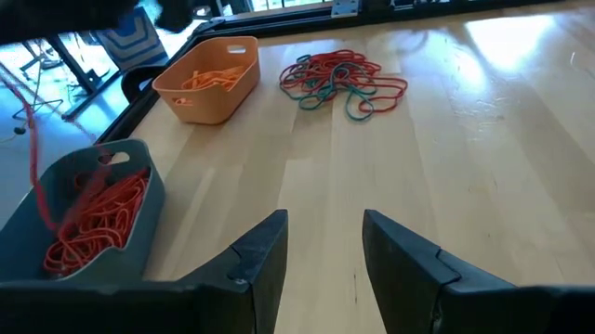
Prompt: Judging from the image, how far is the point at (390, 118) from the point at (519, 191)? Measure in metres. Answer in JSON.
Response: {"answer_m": 0.152}

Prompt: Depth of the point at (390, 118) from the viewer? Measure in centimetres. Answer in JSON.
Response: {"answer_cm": 35.6}

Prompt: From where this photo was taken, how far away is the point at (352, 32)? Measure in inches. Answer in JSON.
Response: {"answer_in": 21.6}

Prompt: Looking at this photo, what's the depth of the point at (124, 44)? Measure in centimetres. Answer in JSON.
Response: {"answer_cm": 260.4}

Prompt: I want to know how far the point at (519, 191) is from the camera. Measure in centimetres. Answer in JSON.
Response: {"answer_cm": 25.6}

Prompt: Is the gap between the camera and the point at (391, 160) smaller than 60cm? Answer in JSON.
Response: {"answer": true}

